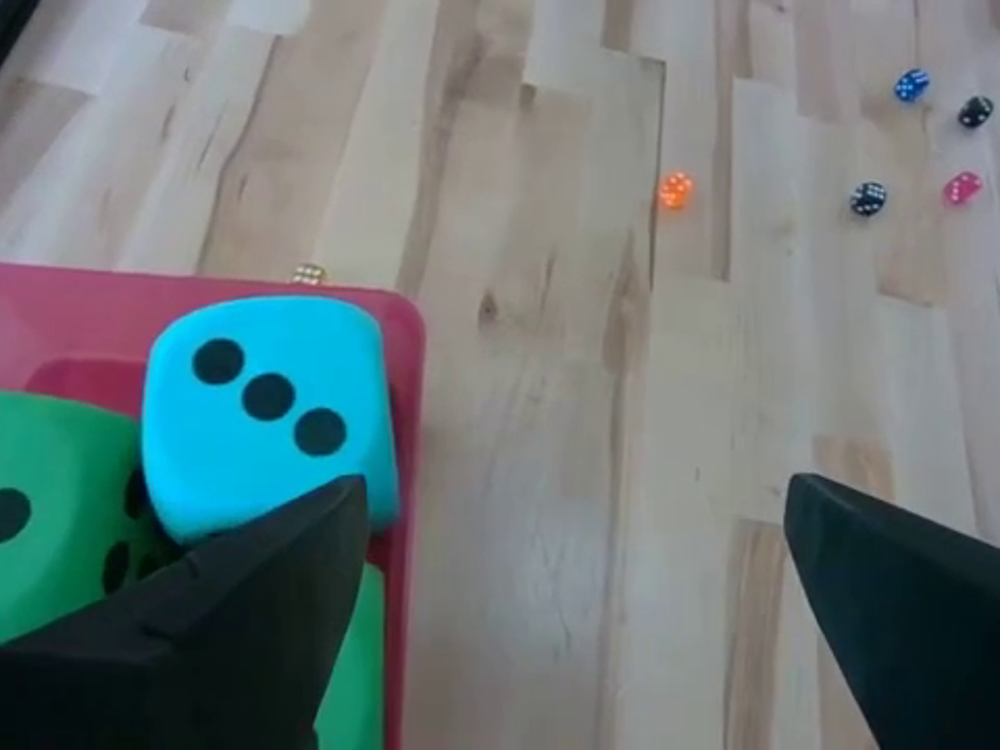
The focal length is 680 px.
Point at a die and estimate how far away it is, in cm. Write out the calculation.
Position in the image: (263, 398)
Opposite edges: (142, 426), (389, 407)
Apparent size = √((389 − 142)² + (426 − 407)²) = 248 px
Real size ≈ 7.9 cm
Distance = focal length × real size ÷ apparent size = 680 × 7.9 ÷ 248 = 21.7 cm
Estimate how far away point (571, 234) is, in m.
0.366
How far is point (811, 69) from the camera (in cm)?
44.3
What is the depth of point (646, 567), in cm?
30.4
